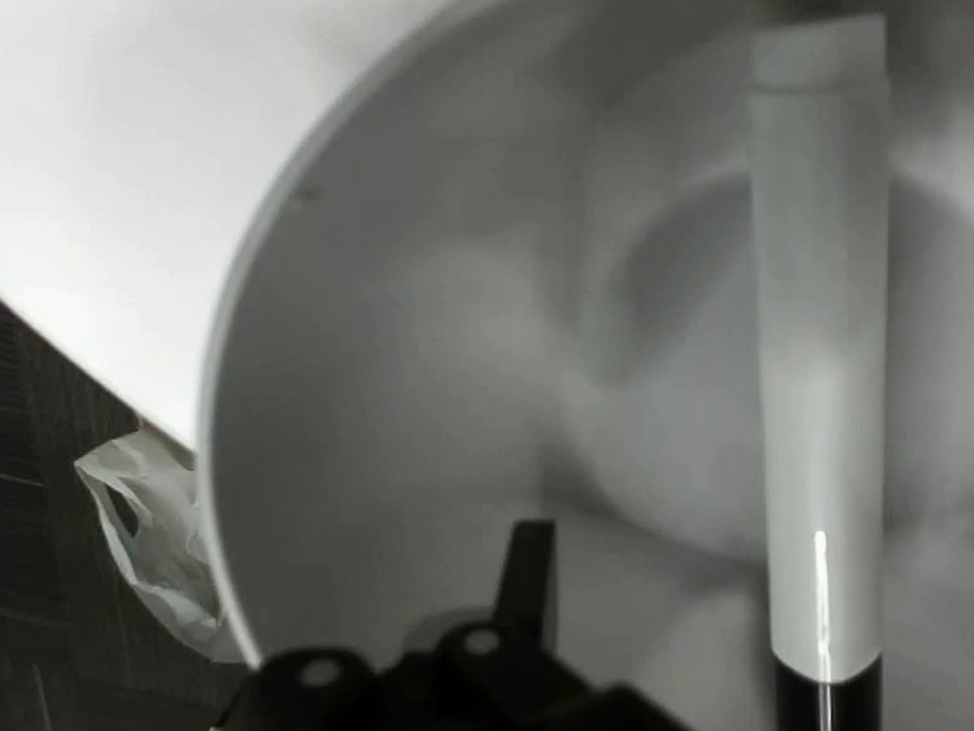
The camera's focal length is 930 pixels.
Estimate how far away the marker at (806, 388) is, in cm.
15.6
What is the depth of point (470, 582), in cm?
17.8
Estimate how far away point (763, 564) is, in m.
0.205
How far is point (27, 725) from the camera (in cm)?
152.0
